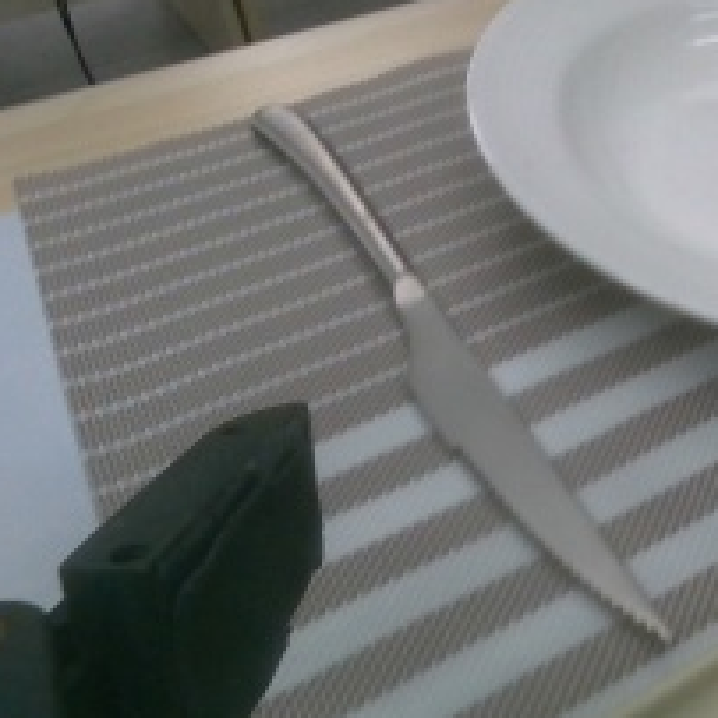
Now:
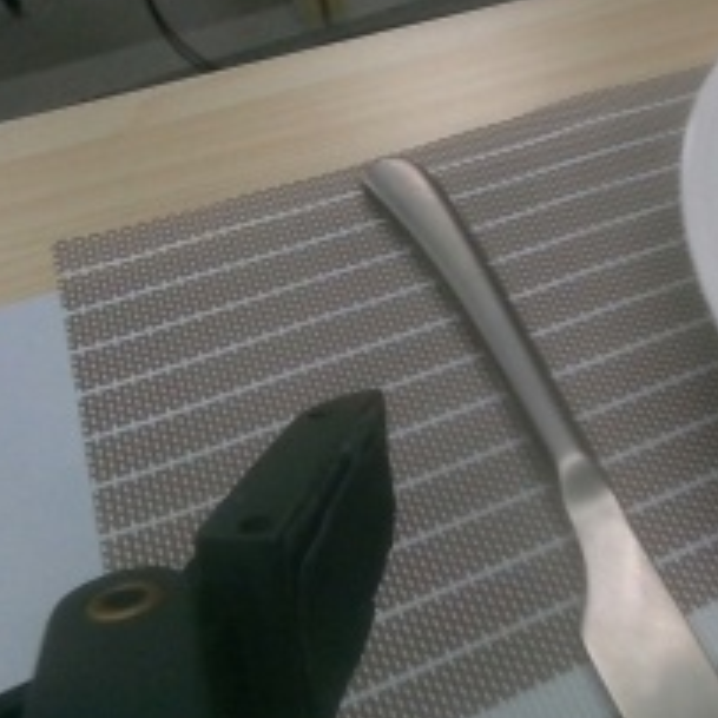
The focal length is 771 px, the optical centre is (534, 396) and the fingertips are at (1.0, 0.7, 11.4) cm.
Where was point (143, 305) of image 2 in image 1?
[86, 214]
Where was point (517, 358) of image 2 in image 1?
[367, 226]
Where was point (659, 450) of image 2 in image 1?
[471, 275]
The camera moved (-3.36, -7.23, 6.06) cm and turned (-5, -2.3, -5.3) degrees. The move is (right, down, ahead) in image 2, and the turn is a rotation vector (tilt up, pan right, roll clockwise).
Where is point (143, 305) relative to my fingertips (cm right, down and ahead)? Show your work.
Same point in image 1: (86, 214)
Lens distortion: small
With the camera's turn undone = (86, 214) rotated by (5, 2.3, 5.3) degrees = (137, 106)
Disparity in y = 106 - 305 = -199 px
Pixels from centre = 106 - 396 = -290 px
Depth = (focal length · move down - pixels from centre · move ahead) / disparity = (771 · (-7.23) - (-290) · 6.06) / (-199) = (-5574.33 - (-1757.4)) / (-199) = -3816.93 / (-199) = 19.2 cm
Right of the camera = (x - centre x) · depth / focal length = (143 - 534) · 19.2 / 771 = -9.7 cm
Down from the camera = (y - centre y) · depth / focal length = (305 - 396) · 19.2 / 771 = -2.3 cm
From the fingertips = (right, down, depth) - fingertips = (-9.7, -2.3, 19.2) - (1.0, 0.7, 11.4) = (-10.7, -3.0, 7.8) cm
Between the fingers? no
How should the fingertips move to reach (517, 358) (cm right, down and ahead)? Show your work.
Same point in image 1: (367, 226)
Lens distortion: small
With the camera's turn undone = (367, 226) rotated by (5, 2.3, 5.3) degrees = (415, 142)
Disparity in y = 142 - 358 = -216 px
Pixels from centre = 142 - 396 = -254 px
Depth = (focal length · move down - pixels from centre · move ahead) / disparity = (771 · (-7.23) - (-254) · 6.06) / (-216) = (-5574.33 - (-1539.24)) / (-216) = -4035.09 / (-216) = 18.7 cm
Right of the camera = (x - centre x) · depth / focal length = (517 - 534) · 18.7 / 771 = -0.4 cm
Down from the camera = (y - centre y) · depth / focal length = (358 - 396) · 18.7 / 771 = -0.9 cm
From the fingertips = (right, down, depth) - fingertips = (-0.4, -0.9, 18.7) - (1.0, 0.7, 11.4) = (-1.4, -1.6, 7.3) cm
Between the fingers? no
